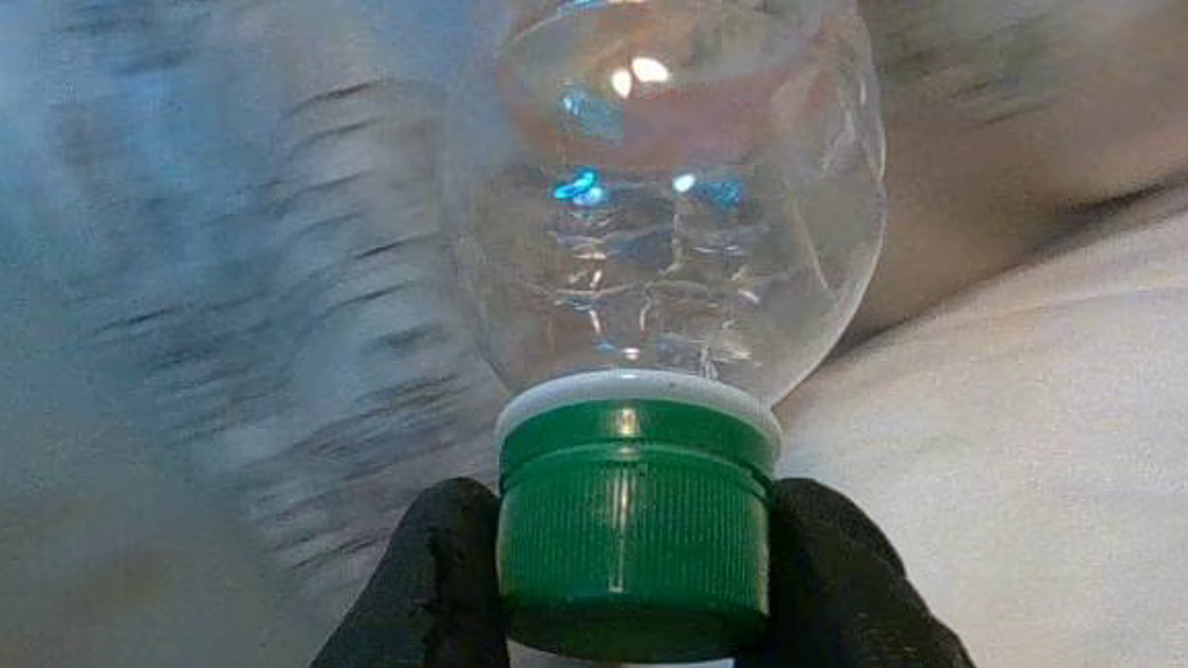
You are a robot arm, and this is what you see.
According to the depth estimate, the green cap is 3.0 inches from the camera.
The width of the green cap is 1.0 inches.
